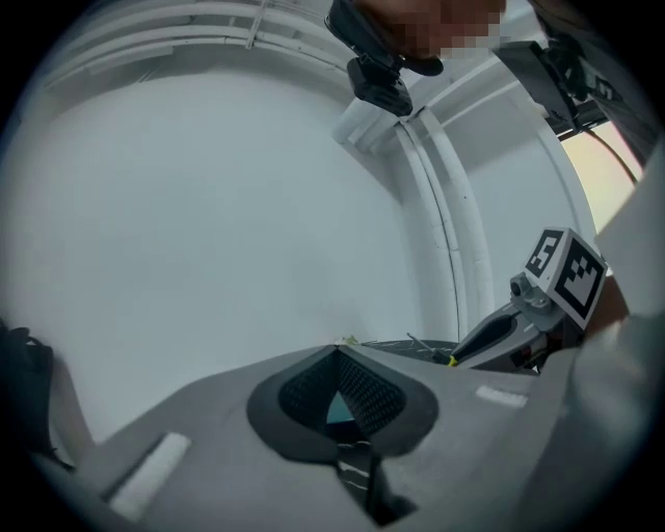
Prompt: Can you tell how far the point at [236, 222] is from the camera? Roughly is fine. Spell it out.
Response: Five hundred forty-four millimetres.

Prompt: Of the point at [326, 314] and the point at [362, 291], which has the smaller depth?
Response: The point at [326, 314].

Prompt: What's the z-distance of the point at [451, 200] from the camera? Roughly is fine. Spell it out.
Response: Seven hundred two millimetres.

Prompt: How far into the scene is the point at [210, 202], counting from the camera? Roughly is fine. Spell it out.
Response: Four hundred ninety-eight millimetres.

